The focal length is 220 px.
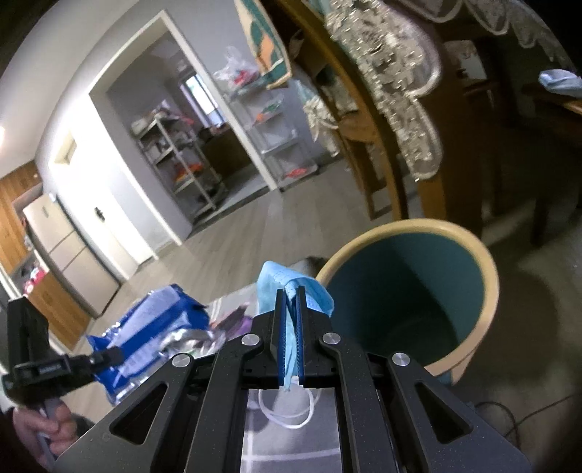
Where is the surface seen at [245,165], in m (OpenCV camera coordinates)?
(-0.756, -1.237, 3.466)

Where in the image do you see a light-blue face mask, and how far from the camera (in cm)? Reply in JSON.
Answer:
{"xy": [291, 291], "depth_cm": 11.7}

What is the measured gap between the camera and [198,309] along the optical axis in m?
0.23

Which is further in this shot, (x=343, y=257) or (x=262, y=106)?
(x=262, y=106)

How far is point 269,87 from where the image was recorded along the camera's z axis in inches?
21.26

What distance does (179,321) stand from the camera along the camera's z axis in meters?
0.20

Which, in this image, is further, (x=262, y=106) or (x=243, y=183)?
(x=243, y=183)

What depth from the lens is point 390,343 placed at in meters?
0.40

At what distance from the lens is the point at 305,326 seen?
8.9 cm

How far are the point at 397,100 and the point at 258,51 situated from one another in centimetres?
44.2

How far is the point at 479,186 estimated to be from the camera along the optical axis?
0.28 m

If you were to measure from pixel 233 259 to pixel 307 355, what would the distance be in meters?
1.18

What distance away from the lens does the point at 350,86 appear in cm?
34.7

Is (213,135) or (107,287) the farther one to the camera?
(213,135)

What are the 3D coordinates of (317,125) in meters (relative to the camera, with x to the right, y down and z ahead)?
(0.113, -0.499, 0.875)

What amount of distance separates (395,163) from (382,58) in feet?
0.82

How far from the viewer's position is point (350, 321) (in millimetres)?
366

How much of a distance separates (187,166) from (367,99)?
223.4cm

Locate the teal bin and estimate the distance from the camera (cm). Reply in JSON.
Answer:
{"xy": [418, 291], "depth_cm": 38.8}
